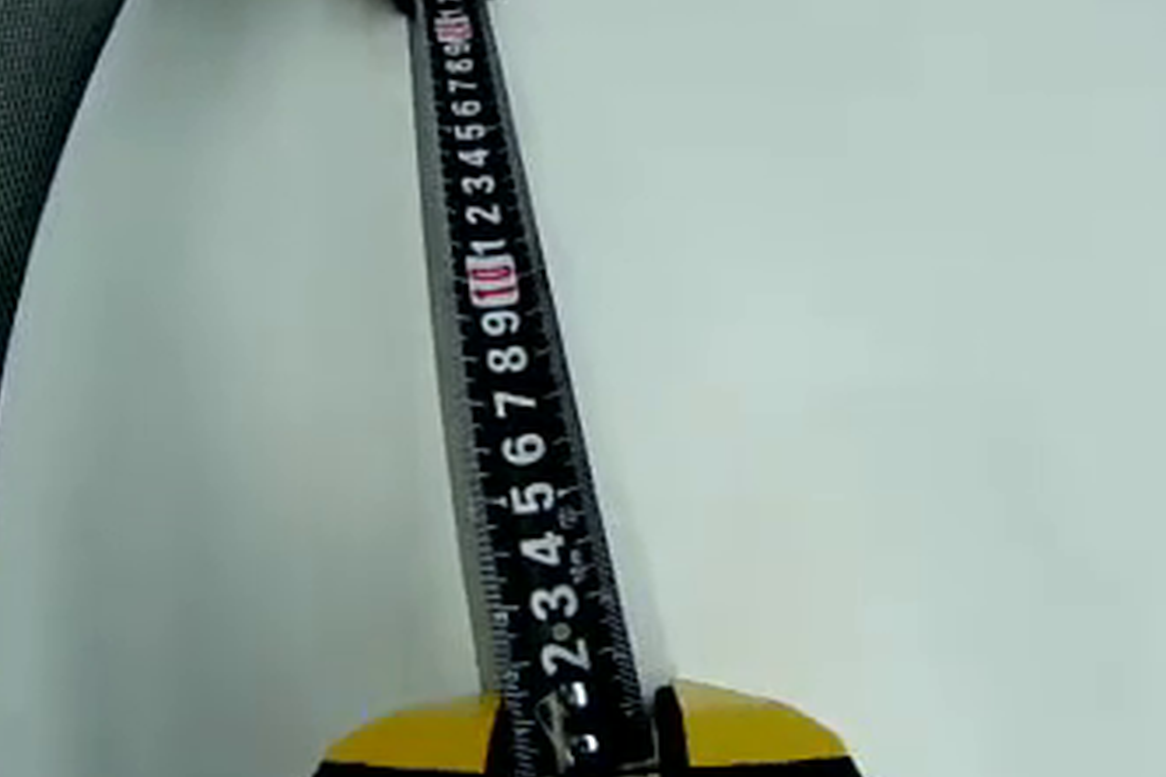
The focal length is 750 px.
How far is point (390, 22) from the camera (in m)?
0.231
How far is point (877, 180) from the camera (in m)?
0.182
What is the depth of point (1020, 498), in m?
0.137
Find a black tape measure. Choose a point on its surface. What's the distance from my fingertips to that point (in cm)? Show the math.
Where the fingertips would meet: pixel (585, 683), depth ≈ 12.5 cm
Black tape measure: pixel (530, 533), depth ≈ 13.3 cm
Forward = object depth − fingertip depth = 13.3 − 12.5 = 0.8 cm
Right of the fingertips ≈ -1.0 cm
Down from the fingertips ≈ -2.7 cm
Total distance = √(forward² + right² + down²) = √(0.8² + (-1.0)² + (-2.7)²) = 3.0 cm
